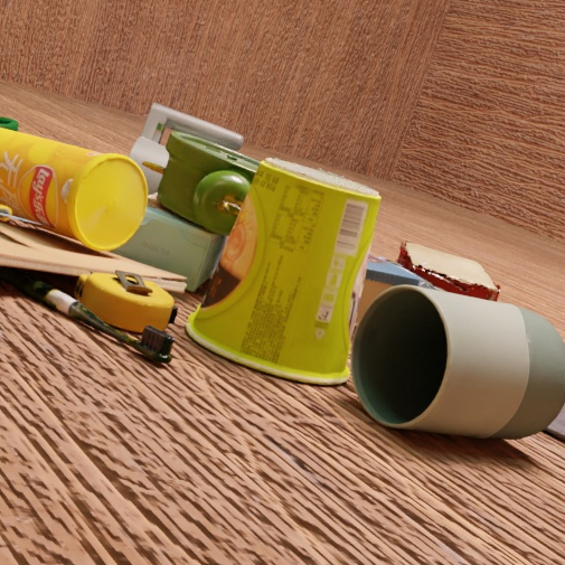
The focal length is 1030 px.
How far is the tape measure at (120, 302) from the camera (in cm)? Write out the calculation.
Opposite edges: (76, 285), (174, 316)
Physical size ~ 6.5 cm
Size in pixels = sqrt((174 - 76)**2 + (316 - 285)**2) = 103 px
Depth = focal length * physical size / size in pixels = 1030 * 6.5 / 103 = 65.0 cm
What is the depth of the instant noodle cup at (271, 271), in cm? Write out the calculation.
Opposite edges: (315, 168), (262, 372)
Physical size ~ 13.6 cm
Size in pixels = sqrt((315 - 262)**2 + (372 - 168)**2) = 211 px
Depth = focal length * physical size / size in pixels = 1030 * 13.6 / 211 = 66.4 cm
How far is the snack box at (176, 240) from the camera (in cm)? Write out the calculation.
Opposite edges: (136, 230), (213, 271)
Physical size ~ 7.4 cm
Size in pixels = sqrt((213 - 136)**2 + (271 - 230)**2) = 87 px
Depth = focal length * physical size / size in pixels = 1030 * 7.4 / 87 = 87.6 cm
